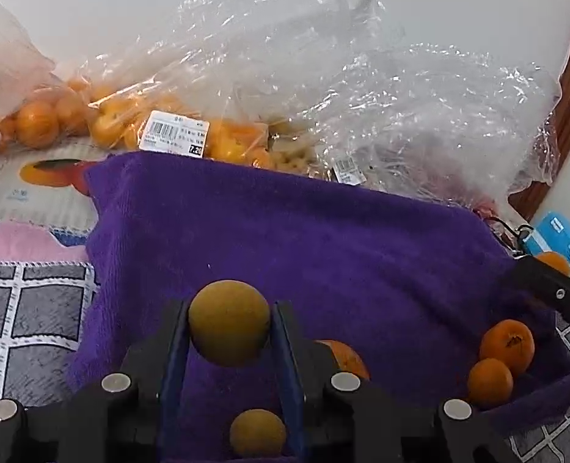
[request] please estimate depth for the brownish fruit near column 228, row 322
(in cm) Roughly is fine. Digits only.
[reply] 11
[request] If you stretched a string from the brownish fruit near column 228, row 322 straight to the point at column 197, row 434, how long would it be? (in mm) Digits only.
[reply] 72
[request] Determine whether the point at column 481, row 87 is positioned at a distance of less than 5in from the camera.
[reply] no
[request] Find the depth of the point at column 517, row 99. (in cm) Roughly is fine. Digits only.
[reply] 25
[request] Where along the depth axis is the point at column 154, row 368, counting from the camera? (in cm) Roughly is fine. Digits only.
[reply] 8
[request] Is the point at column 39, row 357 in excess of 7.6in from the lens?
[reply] no
